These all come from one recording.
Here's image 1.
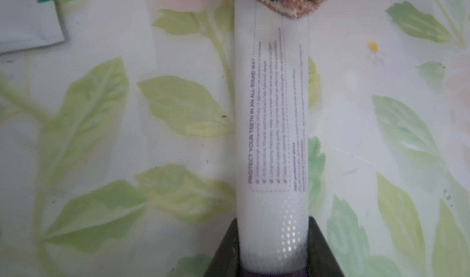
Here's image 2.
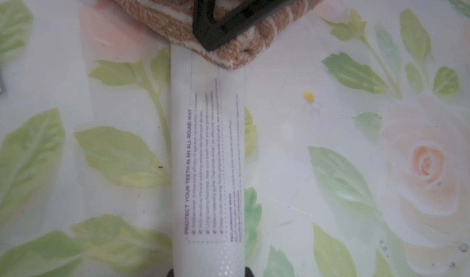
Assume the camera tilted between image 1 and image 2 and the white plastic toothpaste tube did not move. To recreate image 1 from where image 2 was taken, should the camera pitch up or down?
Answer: down
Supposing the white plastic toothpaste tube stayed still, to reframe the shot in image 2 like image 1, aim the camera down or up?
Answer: down
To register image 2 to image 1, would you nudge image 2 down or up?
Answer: up
